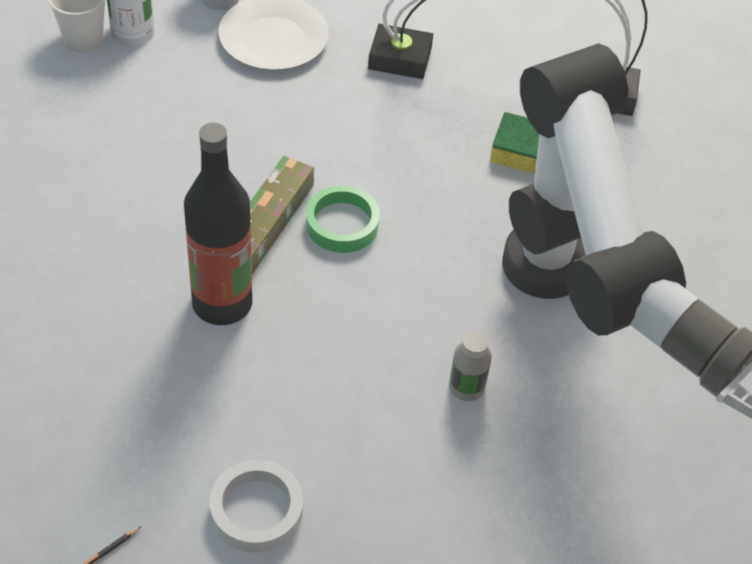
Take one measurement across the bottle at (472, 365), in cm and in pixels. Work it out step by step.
Actual size ~ 4.4 cm
Endpoints: (453, 362), (489, 369)
Size in the image = sqrt((489 - 453)**2 + (369 - 362)**2) = 37 px
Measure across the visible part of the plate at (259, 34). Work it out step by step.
Actual size ~ 15.9 cm
Endpoints: (219, 34), (327, 34)
Size in the image = 327 - 219 = 108 px
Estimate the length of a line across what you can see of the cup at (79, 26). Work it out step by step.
Actual size ~ 6.1 cm
Endpoints: (59, 26), (103, 26)
Size in the image = 103 - 59 = 44 px
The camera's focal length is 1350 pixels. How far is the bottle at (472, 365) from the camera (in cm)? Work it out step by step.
Distance from the camera = focal length * actual size / size in the image = 1350 * 4.4 / 37 = 160.5 cm
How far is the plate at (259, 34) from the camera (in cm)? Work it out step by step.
Distance from the camera = focal length * actual size / size in the image = 1350 * 15.9 / 108 = 198.8 cm
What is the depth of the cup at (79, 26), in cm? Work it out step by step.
Distance from the camera = focal length * actual size / size in the image = 1350 * 6.1 / 44 = 187.2 cm
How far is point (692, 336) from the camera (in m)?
1.352
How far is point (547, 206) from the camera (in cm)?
162.3
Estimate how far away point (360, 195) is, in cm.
178.7
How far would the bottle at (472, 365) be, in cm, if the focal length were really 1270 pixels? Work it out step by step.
Distance from the camera = focal length * actual size / size in the image = 1270 * 4.4 / 37 = 151.0 cm
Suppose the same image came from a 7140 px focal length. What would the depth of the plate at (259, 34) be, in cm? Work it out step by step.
Distance from the camera = focal length * actual size / size in the image = 7140 * 15.9 / 108 = 1051.2 cm
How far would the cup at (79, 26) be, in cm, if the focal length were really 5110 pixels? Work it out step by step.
Distance from the camera = focal length * actual size / size in the image = 5110 * 6.1 / 44 = 708.4 cm
